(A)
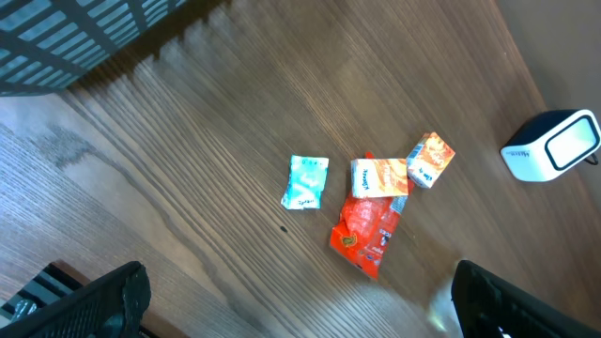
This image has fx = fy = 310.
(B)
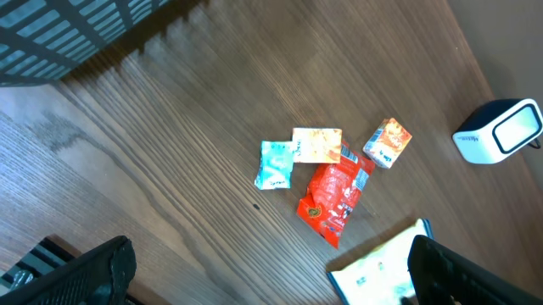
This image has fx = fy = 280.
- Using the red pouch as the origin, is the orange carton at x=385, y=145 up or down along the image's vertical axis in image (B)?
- up
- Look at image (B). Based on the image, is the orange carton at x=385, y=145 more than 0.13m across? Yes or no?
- no
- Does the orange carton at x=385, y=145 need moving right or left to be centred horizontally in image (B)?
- left
